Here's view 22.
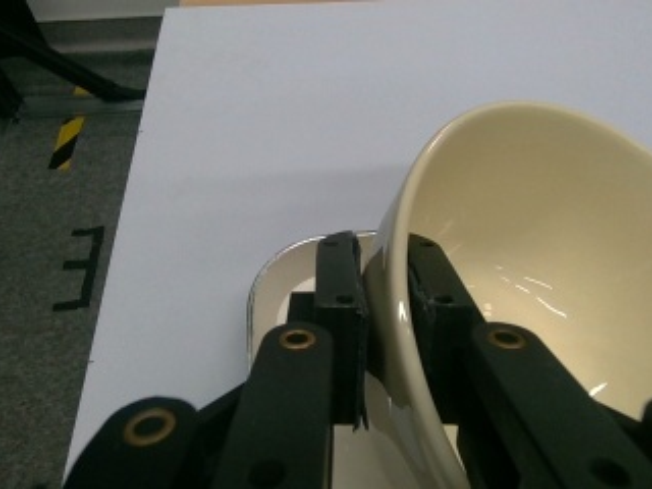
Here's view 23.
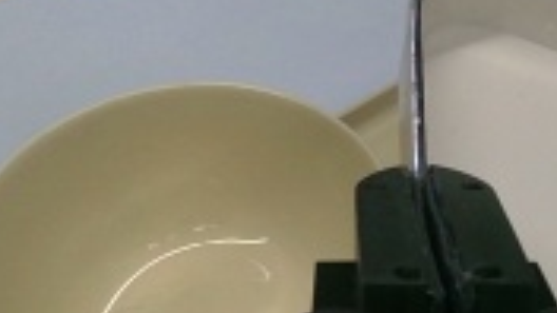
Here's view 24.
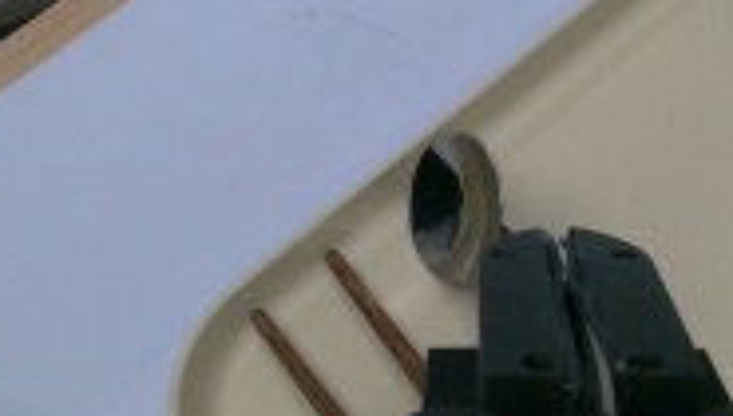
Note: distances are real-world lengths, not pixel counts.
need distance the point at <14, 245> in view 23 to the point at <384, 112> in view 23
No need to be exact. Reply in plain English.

Approximately 7 inches.

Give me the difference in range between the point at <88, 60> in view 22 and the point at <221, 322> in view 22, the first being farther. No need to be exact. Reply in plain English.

The point at <88, 60> in view 22 sits 45 inches further back.

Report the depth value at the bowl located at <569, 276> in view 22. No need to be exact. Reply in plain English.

It's roughly 6 inches from the lens.

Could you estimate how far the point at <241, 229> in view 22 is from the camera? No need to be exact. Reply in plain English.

It's about 8 inches away.

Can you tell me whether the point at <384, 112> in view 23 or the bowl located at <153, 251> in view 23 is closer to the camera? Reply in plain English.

I'd say the bowl located at <153, 251> in view 23.

